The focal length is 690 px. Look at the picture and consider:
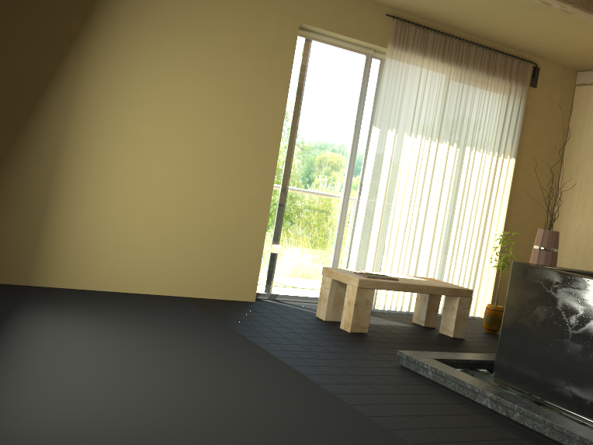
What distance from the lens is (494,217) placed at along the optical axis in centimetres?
677

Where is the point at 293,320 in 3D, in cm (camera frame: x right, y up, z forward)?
(-3, -73, 514)

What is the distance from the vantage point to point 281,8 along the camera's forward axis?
216 inches

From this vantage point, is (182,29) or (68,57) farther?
(182,29)

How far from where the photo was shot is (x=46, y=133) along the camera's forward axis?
15.6ft

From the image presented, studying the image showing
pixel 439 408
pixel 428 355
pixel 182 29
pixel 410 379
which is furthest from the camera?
pixel 182 29

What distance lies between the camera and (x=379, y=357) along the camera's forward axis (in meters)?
4.36

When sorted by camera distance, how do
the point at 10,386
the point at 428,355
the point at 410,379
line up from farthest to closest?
1. the point at 428,355
2. the point at 410,379
3. the point at 10,386

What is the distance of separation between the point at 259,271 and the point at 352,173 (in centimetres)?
127

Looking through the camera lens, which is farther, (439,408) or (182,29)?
(182,29)

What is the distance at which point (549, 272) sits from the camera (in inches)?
150

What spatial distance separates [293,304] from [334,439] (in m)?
3.14

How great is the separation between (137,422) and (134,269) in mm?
2686

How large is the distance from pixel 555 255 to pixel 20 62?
15.3ft

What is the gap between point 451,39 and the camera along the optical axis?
6.33 metres

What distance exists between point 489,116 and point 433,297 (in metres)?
1.97

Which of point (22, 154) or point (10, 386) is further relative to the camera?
point (22, 154)

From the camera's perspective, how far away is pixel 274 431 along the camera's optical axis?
273cm

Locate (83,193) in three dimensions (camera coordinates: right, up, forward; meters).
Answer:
(-1.53, 0.21, 4.93)

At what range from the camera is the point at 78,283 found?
498cm

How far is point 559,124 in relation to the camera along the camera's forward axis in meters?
7.12

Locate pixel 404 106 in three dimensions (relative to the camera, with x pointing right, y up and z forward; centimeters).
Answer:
(96, 104, 612)

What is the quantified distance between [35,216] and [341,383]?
99.7 inches
